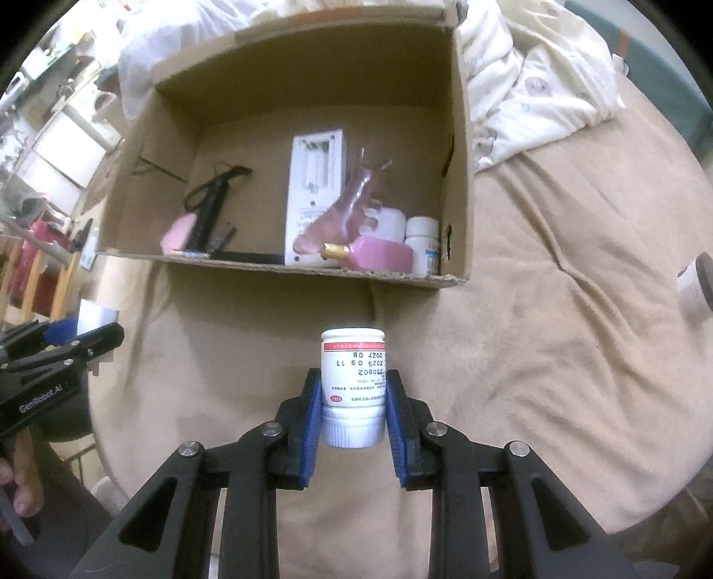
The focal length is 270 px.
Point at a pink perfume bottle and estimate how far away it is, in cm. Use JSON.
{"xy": [372, 254], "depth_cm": 16.9}
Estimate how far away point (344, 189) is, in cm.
19.9
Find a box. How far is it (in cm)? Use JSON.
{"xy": [374, 73], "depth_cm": 16.4}
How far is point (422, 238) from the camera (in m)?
0.18
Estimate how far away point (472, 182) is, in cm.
10.3
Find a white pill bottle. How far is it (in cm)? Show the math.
Location: (352, 352)
Edges: (322, 388), (385, 388)
Size in pixels = 385 - 322 = 63 px
True size ≈ 2.5 cm
Distance = focal length × true size / size in pixels = 270 × 2.5 / 63 = 10.7 cm
